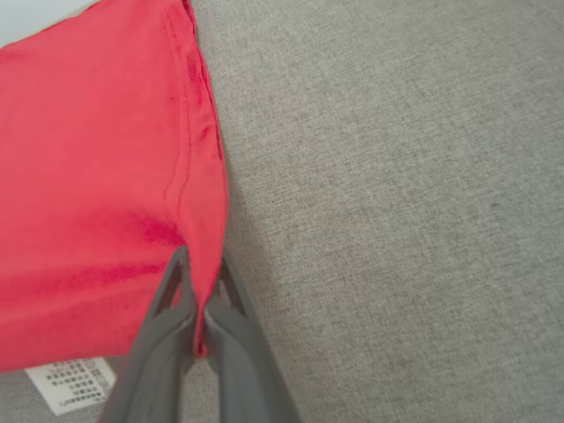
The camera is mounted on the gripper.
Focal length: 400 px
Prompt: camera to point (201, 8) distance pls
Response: 26.6 centimetres or so.

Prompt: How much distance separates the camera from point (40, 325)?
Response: It's roughly 14.1 centimetres from the lens.

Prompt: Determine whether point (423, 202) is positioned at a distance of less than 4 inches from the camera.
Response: no

